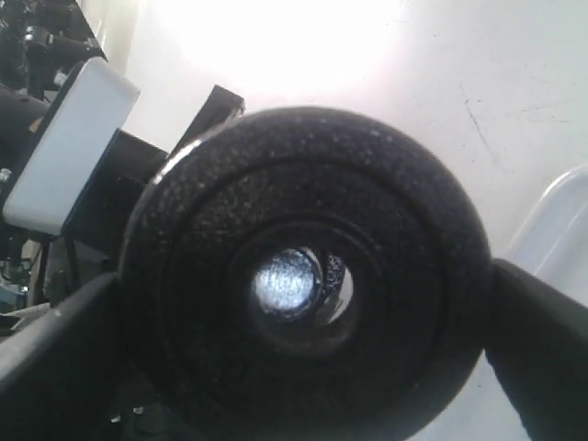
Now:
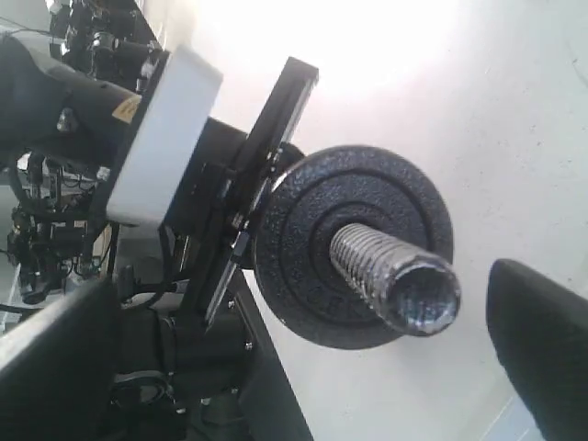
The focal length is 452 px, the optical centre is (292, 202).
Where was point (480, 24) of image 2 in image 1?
[393, 60]
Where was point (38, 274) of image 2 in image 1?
out of view
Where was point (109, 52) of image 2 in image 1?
[43, 48]
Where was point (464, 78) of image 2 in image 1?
[379, 107]
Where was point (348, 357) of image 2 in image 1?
hidden
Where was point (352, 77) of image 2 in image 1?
[284, 96]
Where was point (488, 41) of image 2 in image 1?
[399, 76]
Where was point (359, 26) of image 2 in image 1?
[291, 48]
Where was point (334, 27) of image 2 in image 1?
[269, 46]
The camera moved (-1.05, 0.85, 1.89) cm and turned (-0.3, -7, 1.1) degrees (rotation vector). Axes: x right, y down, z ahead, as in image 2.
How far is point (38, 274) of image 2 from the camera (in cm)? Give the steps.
Same point in image 1: out of view, so can't triangulate
Depth ~ 168.0 cm
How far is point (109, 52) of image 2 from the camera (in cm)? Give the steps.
Same point in image 1: (43, 48)
Lens distortion: small
With the camera's turn undone = (43, 48) rotated by (0.3, 7, -1.1) degrees = (108, 58)
Shift in y = 58 - 52 = 6 px, too small to triangulate
Depth ~ 124.4 cm
